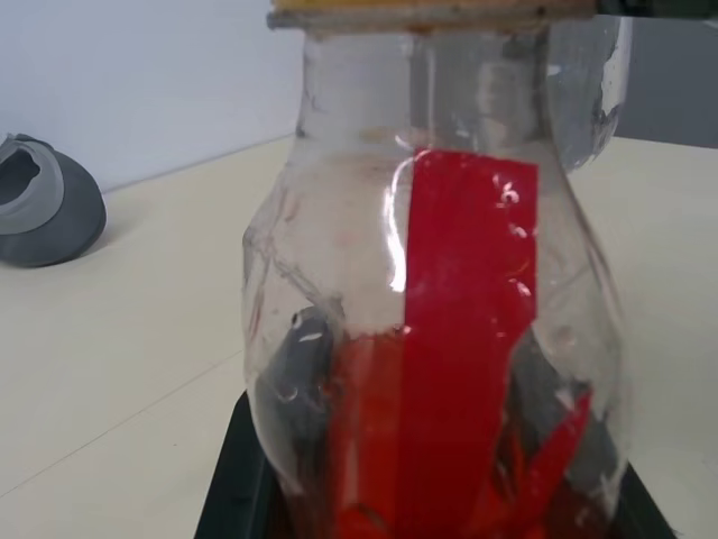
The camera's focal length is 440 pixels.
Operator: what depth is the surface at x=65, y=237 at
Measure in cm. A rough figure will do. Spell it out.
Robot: forty centimetres
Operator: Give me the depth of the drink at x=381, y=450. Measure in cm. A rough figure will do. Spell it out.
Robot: six centimetres
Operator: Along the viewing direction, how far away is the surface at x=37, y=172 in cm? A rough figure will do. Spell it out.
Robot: forty-two centimetres
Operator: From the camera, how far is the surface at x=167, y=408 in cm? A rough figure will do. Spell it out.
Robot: twenty-five centimetres
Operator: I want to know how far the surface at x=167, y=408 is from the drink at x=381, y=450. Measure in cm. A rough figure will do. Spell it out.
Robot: twenty-three centimetres
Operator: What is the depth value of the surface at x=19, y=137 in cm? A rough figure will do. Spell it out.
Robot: forty-three centimetres
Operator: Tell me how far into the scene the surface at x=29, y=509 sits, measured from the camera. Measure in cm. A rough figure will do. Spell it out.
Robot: twenty-one centimetres
